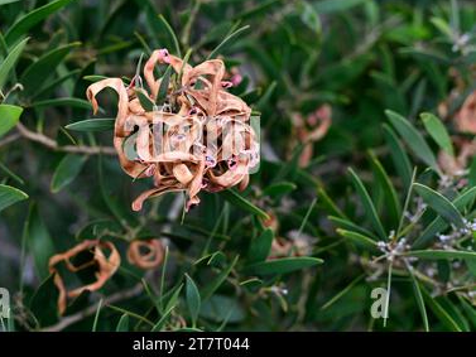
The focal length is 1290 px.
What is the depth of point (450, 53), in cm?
96.1
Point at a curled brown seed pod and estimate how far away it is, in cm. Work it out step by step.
Position in the image: (182, 129)
Edge pixels: (102, 80), (248, 170)
Span in the image = √((248 − 102)² + (170 − 80)²) = 172 px
Real span ≈ 9.5 cm
Depth = focal length × real span / span in the image = 1290 × 9.5 / 172 = 71.2 cm
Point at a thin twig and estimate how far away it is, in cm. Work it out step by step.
Position in the image: (94, 309)
Edge pixels: (41, 331), (142, 285)
Span in the image = √((142 − 41)² + (331 − 285)²) = 111 px
Real span ≈ 7.5 cm
Depth = focal length × real span / span in the image = 1290 × 7.5 / 111 = 87.2 cm
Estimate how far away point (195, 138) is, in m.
0.701
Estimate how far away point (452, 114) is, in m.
0.972
